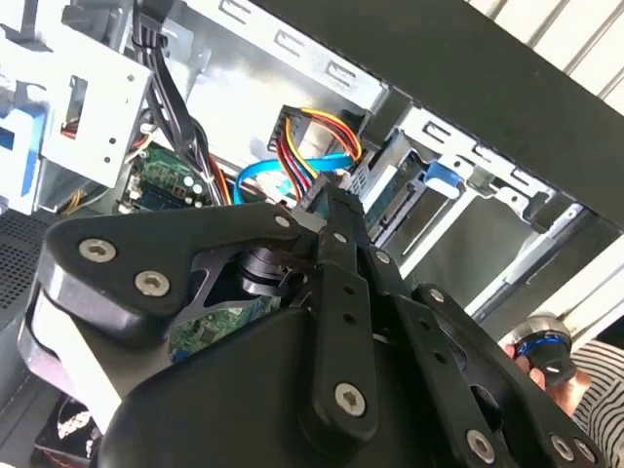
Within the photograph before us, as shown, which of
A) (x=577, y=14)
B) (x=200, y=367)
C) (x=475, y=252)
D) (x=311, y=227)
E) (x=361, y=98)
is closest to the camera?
(x=200, y=367)

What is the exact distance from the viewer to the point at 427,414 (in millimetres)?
73

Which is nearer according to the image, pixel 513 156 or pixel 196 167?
pixel 513 156

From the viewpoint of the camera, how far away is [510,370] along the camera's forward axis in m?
0.10

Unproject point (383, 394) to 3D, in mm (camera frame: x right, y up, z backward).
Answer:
(15, -32, -77)

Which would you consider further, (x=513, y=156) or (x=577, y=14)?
(x=577, y=14)

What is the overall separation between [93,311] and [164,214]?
0.03m

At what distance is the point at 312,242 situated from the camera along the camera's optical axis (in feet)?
0.39

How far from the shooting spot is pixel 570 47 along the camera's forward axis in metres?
0.30

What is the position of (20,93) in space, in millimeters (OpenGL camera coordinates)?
(-120, 58, -159)

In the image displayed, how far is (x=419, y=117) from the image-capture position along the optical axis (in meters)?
0.16

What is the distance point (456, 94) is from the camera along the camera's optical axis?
0.15 meters

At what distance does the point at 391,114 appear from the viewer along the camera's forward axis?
6.14 inches

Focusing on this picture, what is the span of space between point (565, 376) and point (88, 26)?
513 millimetres

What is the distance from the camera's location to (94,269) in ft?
0.22

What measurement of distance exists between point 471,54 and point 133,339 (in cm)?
14.2

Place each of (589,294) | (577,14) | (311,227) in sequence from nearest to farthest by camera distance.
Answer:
(311,227)
(577,14)
(589,294)

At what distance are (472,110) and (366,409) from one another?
12.7 cm

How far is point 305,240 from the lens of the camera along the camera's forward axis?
119 millimetres

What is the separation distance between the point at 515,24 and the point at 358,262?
10.80 inches

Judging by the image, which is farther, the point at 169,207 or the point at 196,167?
the point at 169,207

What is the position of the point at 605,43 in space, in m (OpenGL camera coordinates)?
(0.231, 0.148, -0.299)

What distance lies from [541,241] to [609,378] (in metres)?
0.69
